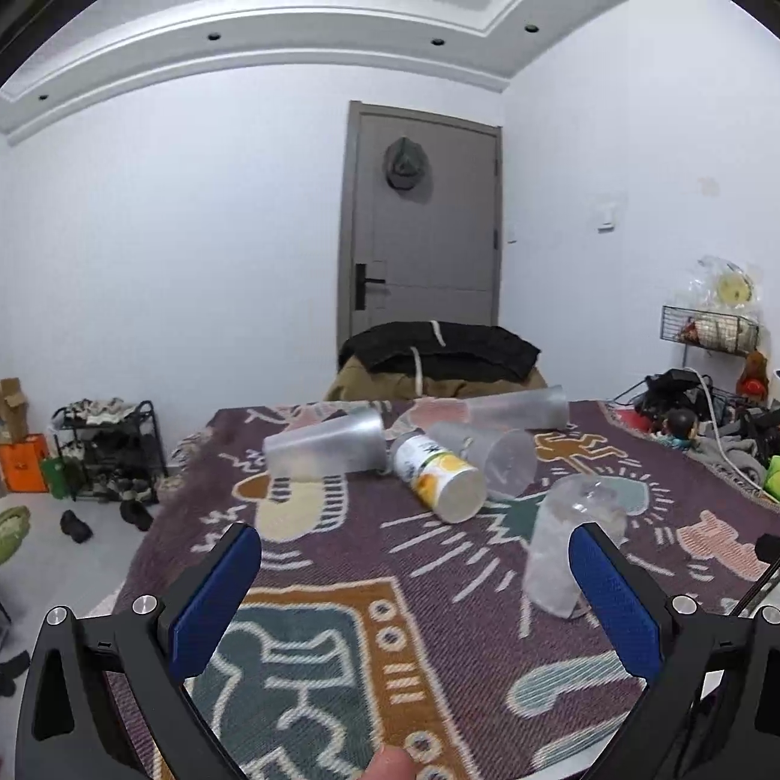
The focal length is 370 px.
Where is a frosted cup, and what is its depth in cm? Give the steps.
Position in the image: (341, 445)
Endpoints: (320, 422), (329, 475)
Size in the image = sqrt((329 - 320)**2 + (475 - 422)**2) = 54 px
Actual size ~ 6.8 cm
Distance from the camera = focal length * actual size / size in the image = 370 * 6.8 / 54 = 46.6 cm
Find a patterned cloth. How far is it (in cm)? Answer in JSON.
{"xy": [380, 624], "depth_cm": 24.3}
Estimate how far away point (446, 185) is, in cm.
169.8
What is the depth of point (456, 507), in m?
0.372
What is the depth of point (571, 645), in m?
0.218
